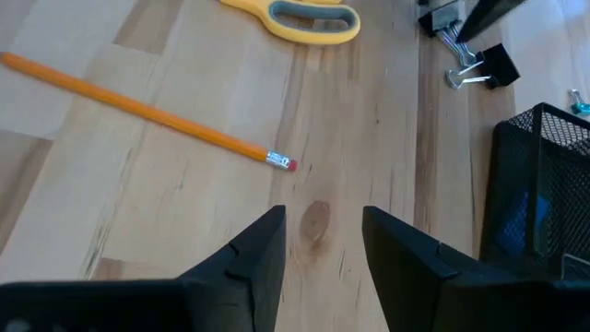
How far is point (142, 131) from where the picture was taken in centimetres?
17.6
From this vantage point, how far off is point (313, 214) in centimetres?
18.3
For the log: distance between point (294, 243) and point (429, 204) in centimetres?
9.6
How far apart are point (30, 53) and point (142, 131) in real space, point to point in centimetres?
8.1
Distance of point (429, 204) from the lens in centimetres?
20.1
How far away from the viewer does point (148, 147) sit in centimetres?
17.4
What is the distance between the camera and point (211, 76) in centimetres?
19.5
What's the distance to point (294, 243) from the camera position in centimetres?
17.6
